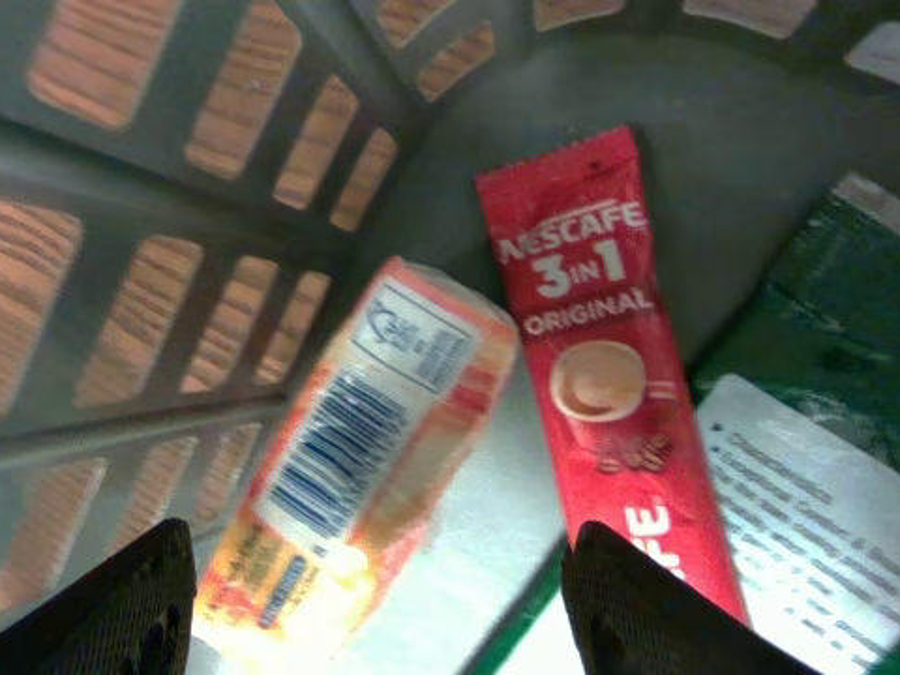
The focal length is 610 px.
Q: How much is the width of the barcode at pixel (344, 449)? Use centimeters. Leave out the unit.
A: 1.4
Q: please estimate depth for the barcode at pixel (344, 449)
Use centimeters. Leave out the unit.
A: 10.2
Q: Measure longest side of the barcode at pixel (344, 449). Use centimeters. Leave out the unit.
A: 2.6
